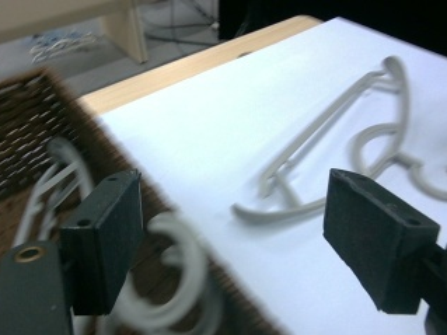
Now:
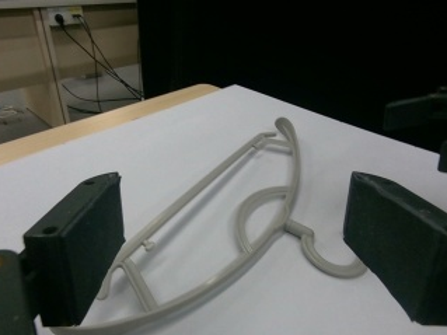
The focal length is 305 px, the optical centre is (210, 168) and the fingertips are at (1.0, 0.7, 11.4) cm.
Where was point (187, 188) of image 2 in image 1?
[305, 121]
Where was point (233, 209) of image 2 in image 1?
[347, 141]
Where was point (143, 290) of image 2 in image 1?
[292, 193]
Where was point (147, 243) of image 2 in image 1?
[288, 161]
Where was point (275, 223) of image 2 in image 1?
[386, 154]
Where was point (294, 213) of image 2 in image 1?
[405, 146]
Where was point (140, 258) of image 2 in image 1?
[284, 171]
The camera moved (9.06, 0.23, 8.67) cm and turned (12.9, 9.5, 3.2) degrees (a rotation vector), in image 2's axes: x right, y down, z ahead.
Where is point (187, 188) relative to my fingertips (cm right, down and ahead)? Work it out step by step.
Match in image 1: (305, 121)
Lens distortion: small
Without the rotation = (305, 121) rotated by (-12.9, -9.5, -3.2) degrees = (250, 187)
Shift in x = 250 − 187 = 63 px
Pixels from centre = 250 − 210 = 40 px
Depth = (focal length × move right − pixels from centre × move ahead) / shift = (305 × 9.06 − 40 × 8.67) / 63 = (2763.3 − 346.8) / 63 = 2416.5 / 63 = 38.4 cm
Right of the camera = (x − centre x) × depth / focal length = (187 − 210) × 38.4 / 305 = -2.9 cm
Down from the camera = (y − centre y) × depth / focal length = (188 − 168) × 38.4 / 305 = 2.5 cm
From the fingertips = (right, down, depth) − fingertips = (-2.9, 2.5, 38.4) − (1.0, 0.7, 11.4) = (-3.9, 1.8, 27.0) cm
Between the fingers? no
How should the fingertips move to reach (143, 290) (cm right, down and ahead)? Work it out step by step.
Match in image 1: (292, 193)
Lens distortion: small
Without the rotation = (292, 193) rotated by (-12.9, -9.5, -3.2) degrees = (245, 259)
Shift in x = 245 − 143 = 102 px
Pixels from centre = 245 − 210 = 35 px
Depth = (focal length × move right − pixels from centre × move ahead) / shift = (305 × 9.06 − 35 × 8.67) / 102 = (2763.3 − 303.45) / 102 = 2459.85 / 102 = 24.1 cm
Right of the camera = (x − centre x) × depth / focal length = (143 − 210) × 24.1 / 305 = -5.3 cm
Down from the camera = (y − centre y) × depth / focal length = (290 − 168) × 24.1 / 305 = 9.6 cm
From the fingertips = (right, down, depth) − fingertips = (-5.3, 9.6, 24.1) − (1.0, 0.7, 11.4) = (-6.3, 8.9, 12.7) cm
Between the fingers? no
